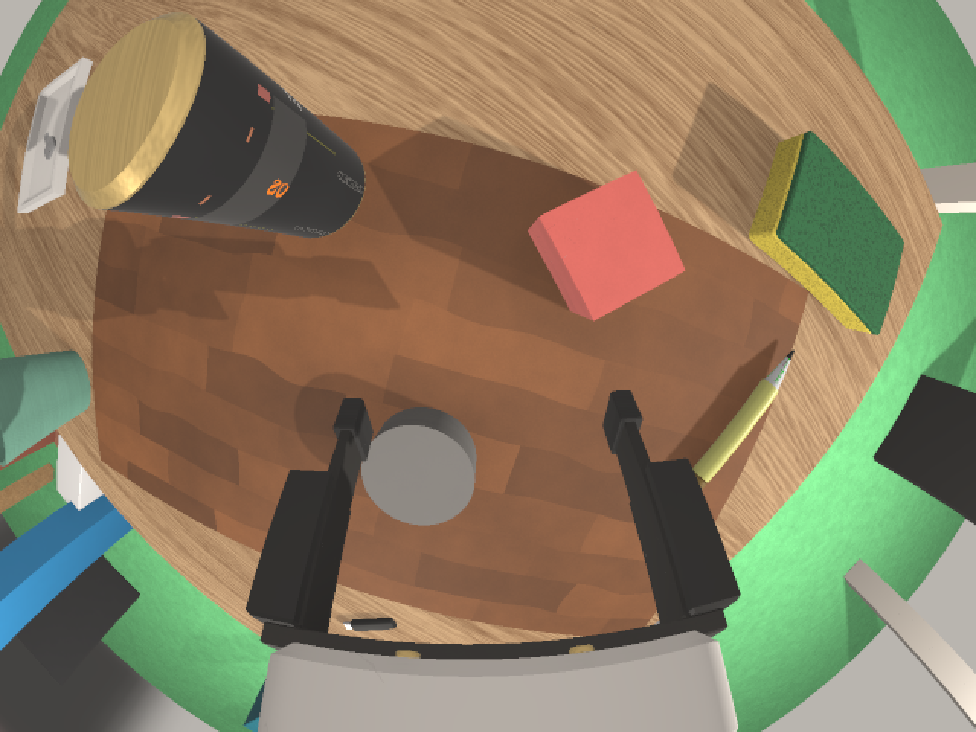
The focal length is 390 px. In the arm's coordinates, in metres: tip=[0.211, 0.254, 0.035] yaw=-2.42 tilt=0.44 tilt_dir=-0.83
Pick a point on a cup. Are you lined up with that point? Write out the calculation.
Cup: pixel (58, 398)
Where the gripper would land: (487, 374)
Gap right in the image ≈ -0.319 m
Gap up in the image ≈ -0.001 m
Image right, in the arm's axes = (cos(yaw), sin(yaw)) = (cos(-2.42), sin(-2.42)) = (-0.751, -0.661)
Image up, in the arm's axes = (-sin(yaw), cos(yaw)) = (0.661, -0.751)
Move = gap right · image right + gap up · image up = -0.319 · (-0.751, -0.661) + (-0.001) · (0.661, -0.751) = (0.239, 0.212) m
New position = tip + move = (0.211, 0.254) + (0.239, 0.212) = (0.450, 0.466) m
Length of the move = √(0.239² + 0.212²) = 0.319 m
Lined up (within 0.02 m)? 0.319 ≥ 0.02, so no
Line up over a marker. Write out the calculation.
Marker: pixel (741, 424)
Where the gripper would land: (487, 374)
Gap right in the image ≈ 0.145 m
Gap up in the image ≈ -0.032 m
Image right, in the arm's axes = (cos(yaw), sin(yaw)) = (cos(-2.42), sin(-2.42)) = (-0.751, -0.661)
Image up, in the arm's axes = (-sin(yaw), cos(yaw)) = (0.661, -0.751)
Move = gap right · image right + gap up · image up = 0.145 · (-0.751, -0.661) + (-0.032) · (0.661, -0.751) = (-0.130, -0.072) m
New position = tip + move = (0.211, 0.254) + (-0.130, -0.072) = (0.081, 0.182) m
Length of the move = √((-0.130)² + (-0.072)²) = 0.149 m
Lined up before moving (within 0.02 m)? 0.149 ≥ 0.02, so no
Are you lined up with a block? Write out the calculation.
Block: pixel (606, 247)
Where the gripper would land: (487, 374)
Gap right in the image ≈ 0.047 m
Gap up in the image ≈ 0.060 m
Image right, in the arm's axes = (cos(yaw), sin(yaw)) = (cos(-2.42), sin(-2.42)) = (-0.751, -0.661)
Image up, in the arm's axes = (-sin(yaw), cos(yaw)) = (0.661, -0.751)
Move = gap right · image right + gap up · image up = 0.047 · (-0.751, -0.661) + 0.060 · (0.661, -0.751) = (0.004, -0.076) m
New position = tip + move = (0.211, 0.254) + (0.004, -0.076) = (0.215, 0.178) m
Length of the move = √(0.004² + (-0.076)²) = 0.076 m
Lined up (within 0.02 m)? 0.076 ≥ 0.02, so no
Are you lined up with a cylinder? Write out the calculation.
Cylinder: pixel (421, 467)
Where the gripper would land: (487, 374)
Gap right in the image ≈ -0.033 m
Gap up in the image ≈ -0.038 m
Image right, in the arm's axes = (cos(yaw), sin(yaw)) = (cos(-2.42), sin(-2.42)) = (-0.751, -0.661)
Image up, in the arm's axes = (-sin(yaw), cos(yaw)) = (0.661, -0.751)
Move = gap right · image right + gap up · image up = -0.033 · (-0.751, -0.661) + (-0.038) · (0.661, -0.751) = (0.000, 0.050) m
New position = tip + move = (0.211, 0.254) + (0.000, 0.050) = (0.211, 0.304) m
Length of the move = √(0.000² + 0.050²) = 0.050 m
Lined up (within 0.02 m)? 0.050 ≥ 0.02, so no
